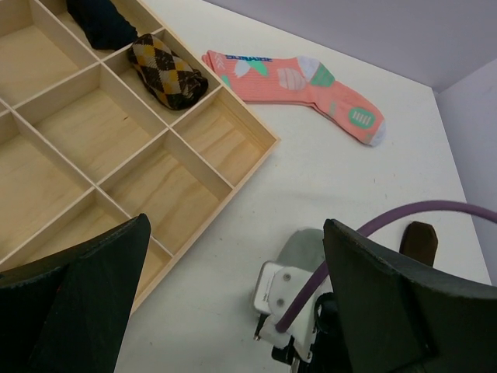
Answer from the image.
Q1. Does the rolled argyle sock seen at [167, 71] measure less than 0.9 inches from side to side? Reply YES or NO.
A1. NO

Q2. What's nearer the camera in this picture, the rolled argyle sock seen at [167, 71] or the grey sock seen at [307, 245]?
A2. the rolled argyle sock

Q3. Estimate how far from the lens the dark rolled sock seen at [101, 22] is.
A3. roughly 14.9 inches

